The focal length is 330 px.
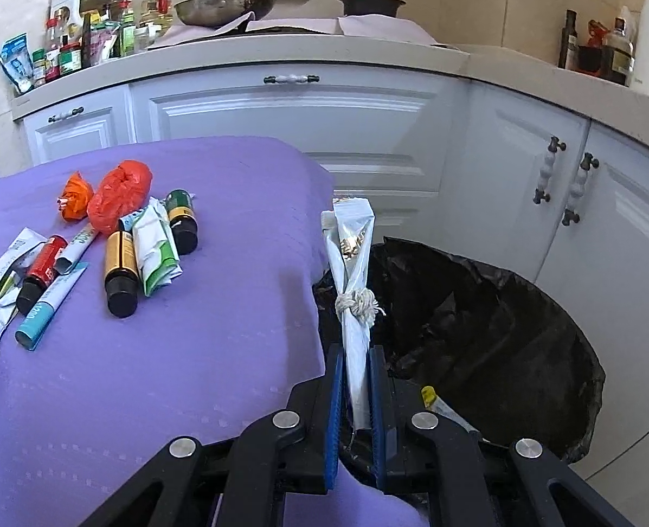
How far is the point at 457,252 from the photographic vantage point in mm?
814

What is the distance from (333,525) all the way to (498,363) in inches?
11.80

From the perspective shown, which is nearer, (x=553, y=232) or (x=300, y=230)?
(x=300, y=230)

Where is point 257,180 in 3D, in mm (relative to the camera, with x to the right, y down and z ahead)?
(-68, -83, 327)

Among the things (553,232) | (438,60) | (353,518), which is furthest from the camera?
(438,60)

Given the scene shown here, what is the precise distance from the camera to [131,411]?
12.2cm

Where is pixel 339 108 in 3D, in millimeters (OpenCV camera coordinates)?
(27, -350, 701)

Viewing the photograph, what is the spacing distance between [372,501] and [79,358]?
0.162 meters

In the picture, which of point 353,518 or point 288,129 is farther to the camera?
point 288,129

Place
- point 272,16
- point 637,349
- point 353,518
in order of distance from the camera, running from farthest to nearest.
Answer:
1. point 272,16
2. point 637,349
3. point 353,518

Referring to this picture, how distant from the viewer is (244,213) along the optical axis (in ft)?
0.872

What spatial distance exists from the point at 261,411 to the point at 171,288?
10.5 cm

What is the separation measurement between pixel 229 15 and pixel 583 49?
39.03 inches

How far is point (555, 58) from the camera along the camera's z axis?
646 millimetres

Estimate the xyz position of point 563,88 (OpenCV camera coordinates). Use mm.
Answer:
(349, -271, 357)

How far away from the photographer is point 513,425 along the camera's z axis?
25.7 centimetres

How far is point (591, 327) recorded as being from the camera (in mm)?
367

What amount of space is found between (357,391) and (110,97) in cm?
84.9

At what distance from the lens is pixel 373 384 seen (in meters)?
0.095

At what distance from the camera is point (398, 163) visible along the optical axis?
2.598 feet

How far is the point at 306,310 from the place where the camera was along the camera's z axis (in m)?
0.174

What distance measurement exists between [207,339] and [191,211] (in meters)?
0.119

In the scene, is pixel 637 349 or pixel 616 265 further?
pixel 616 265
